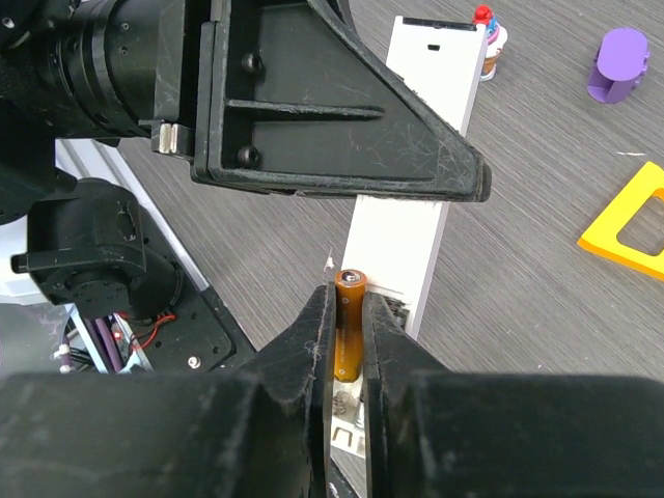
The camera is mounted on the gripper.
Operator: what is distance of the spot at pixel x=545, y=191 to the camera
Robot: 39.6 cm
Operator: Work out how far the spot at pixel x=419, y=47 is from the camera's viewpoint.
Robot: 14.2 cm
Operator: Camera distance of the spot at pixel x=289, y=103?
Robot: 14.2 cm
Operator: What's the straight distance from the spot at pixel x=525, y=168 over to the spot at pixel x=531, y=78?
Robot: 10.6 cm
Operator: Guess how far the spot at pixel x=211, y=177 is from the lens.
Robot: 14.6 cm
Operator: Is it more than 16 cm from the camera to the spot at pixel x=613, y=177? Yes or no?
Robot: yes
